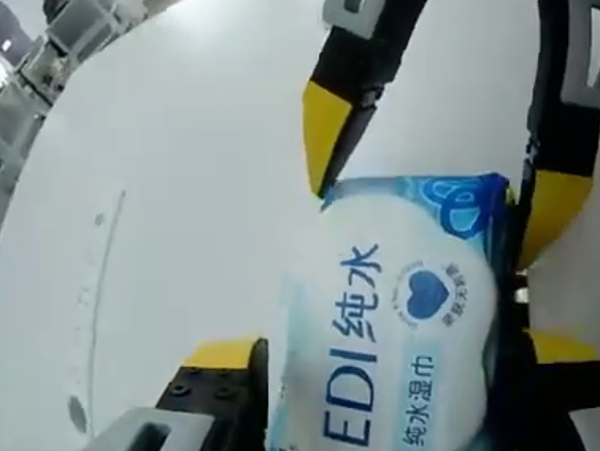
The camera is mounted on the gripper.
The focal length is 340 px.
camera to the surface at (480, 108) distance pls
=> 7.6 in
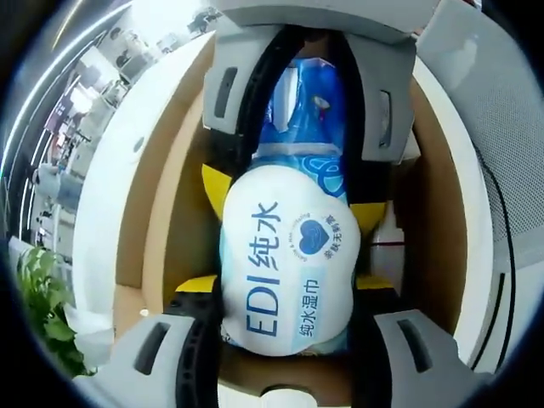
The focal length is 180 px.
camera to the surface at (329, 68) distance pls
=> 6.1 in
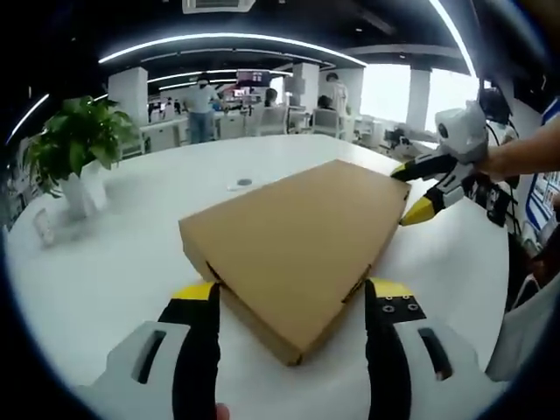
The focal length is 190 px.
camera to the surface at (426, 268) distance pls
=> 8.6 in
